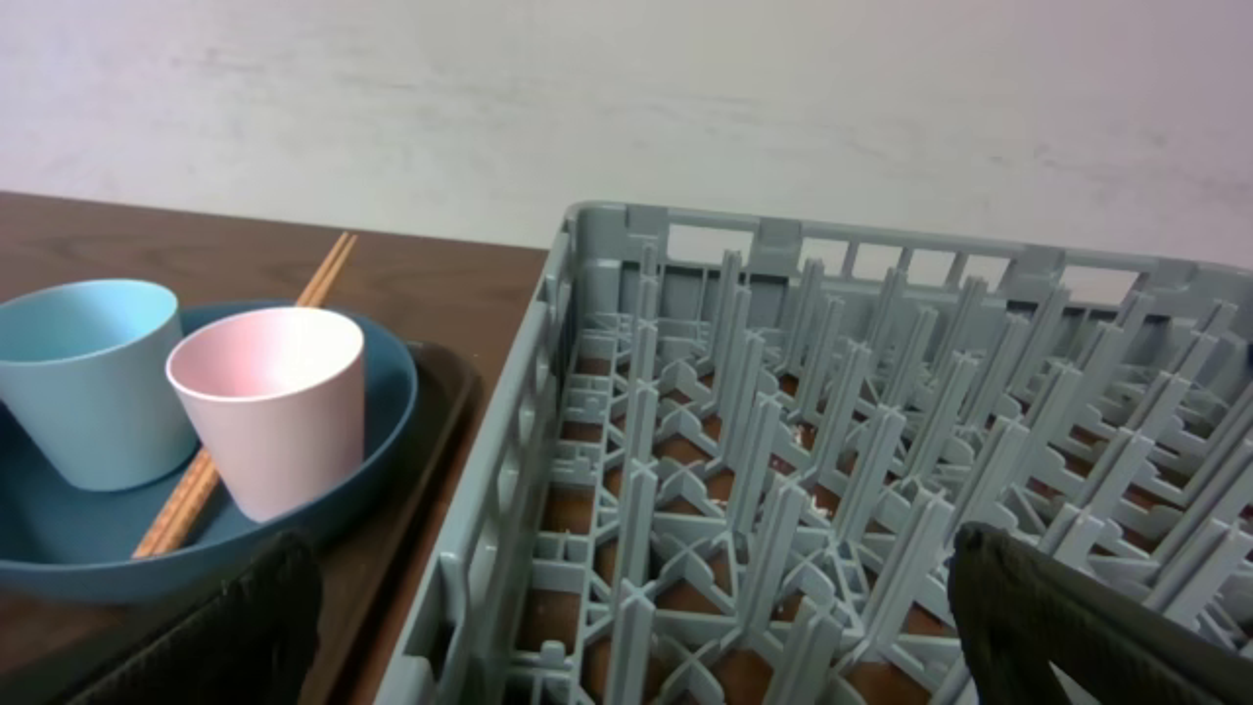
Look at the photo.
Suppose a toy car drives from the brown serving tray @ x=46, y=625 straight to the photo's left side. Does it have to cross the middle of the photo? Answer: no
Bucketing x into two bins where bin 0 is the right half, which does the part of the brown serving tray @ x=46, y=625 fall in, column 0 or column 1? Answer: column 1
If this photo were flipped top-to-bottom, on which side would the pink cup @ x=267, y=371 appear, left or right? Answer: left
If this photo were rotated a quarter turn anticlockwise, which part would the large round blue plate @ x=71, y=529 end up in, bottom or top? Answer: bottom
